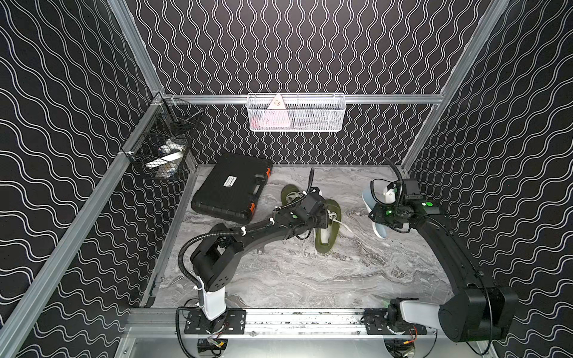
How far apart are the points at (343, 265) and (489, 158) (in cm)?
61.8
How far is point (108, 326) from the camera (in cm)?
67.6
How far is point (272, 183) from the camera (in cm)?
115.1
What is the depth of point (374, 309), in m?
0.793
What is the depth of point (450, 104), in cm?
93.5
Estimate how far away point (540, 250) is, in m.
0.574
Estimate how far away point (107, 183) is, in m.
0.637
